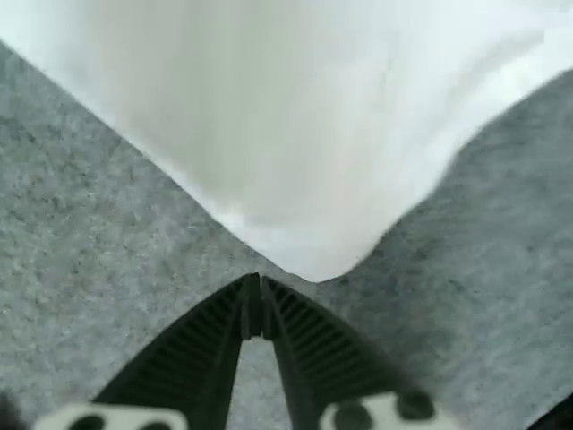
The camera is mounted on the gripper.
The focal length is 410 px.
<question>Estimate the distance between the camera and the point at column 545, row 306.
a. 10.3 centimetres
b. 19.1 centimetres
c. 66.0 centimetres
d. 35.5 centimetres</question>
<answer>b. 19.1 centimetres</answer>
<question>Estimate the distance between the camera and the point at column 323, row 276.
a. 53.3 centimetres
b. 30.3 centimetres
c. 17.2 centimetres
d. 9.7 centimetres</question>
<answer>c. 17.2 centimetres</answer>
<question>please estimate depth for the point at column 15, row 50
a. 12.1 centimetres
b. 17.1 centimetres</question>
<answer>a. 12.1 centimetres</answer>
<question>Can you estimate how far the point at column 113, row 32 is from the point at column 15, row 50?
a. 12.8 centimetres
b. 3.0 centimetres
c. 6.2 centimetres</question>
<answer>b. 3.0 centimetres</answer>
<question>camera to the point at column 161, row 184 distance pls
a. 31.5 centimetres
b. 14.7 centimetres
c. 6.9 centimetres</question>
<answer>b. 14.7 centimetres</answer>
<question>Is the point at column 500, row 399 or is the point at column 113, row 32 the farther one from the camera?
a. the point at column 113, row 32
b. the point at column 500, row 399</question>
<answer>b. the point at column 500, row 399</answer>
